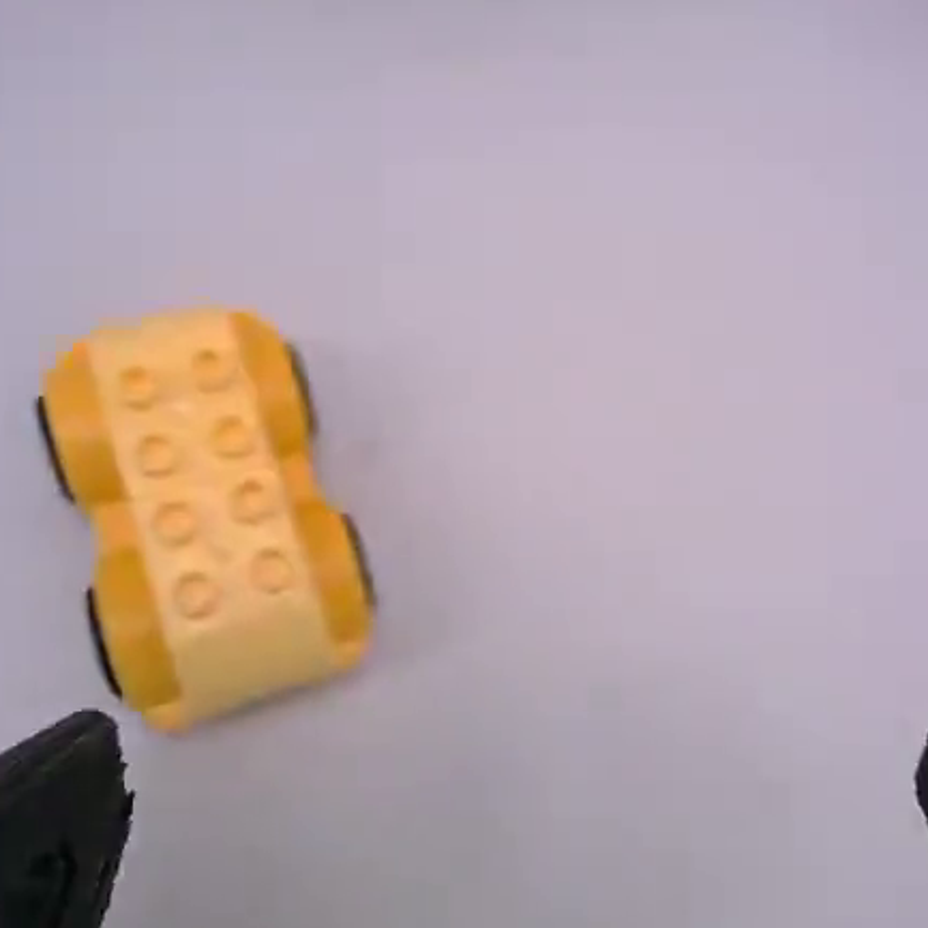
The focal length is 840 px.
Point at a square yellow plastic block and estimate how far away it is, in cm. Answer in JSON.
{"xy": [230, 596], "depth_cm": 17.8}
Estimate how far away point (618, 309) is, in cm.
27.7
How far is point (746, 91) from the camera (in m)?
0.33
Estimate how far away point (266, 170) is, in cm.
25.6
